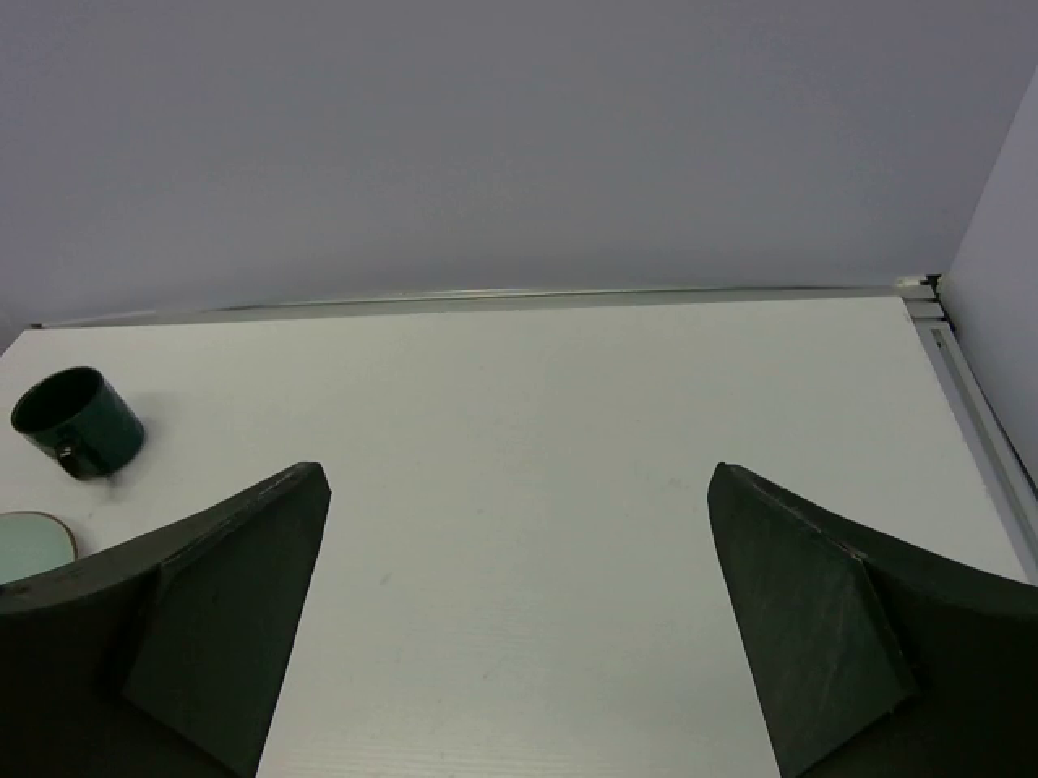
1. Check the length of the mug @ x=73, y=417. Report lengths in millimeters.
118
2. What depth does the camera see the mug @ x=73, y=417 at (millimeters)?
596
